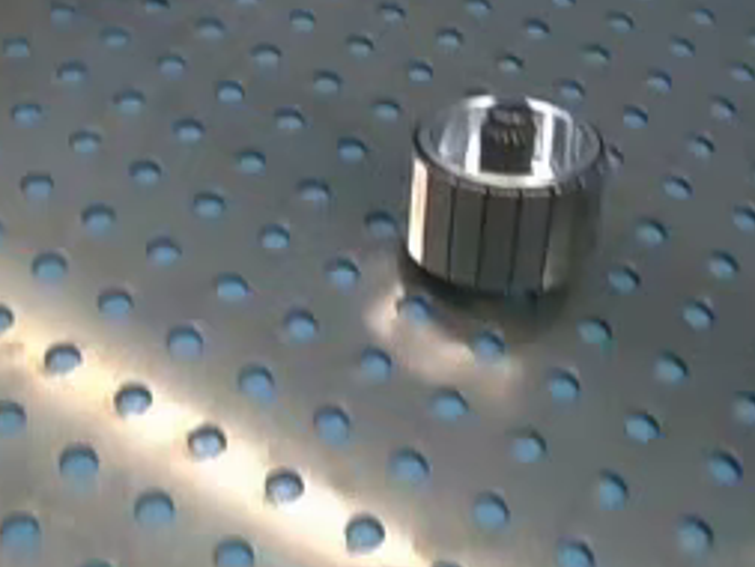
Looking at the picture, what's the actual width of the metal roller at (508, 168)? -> Around 3.6 centimetres.
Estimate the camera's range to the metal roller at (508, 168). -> Around 23.0 centimetres.
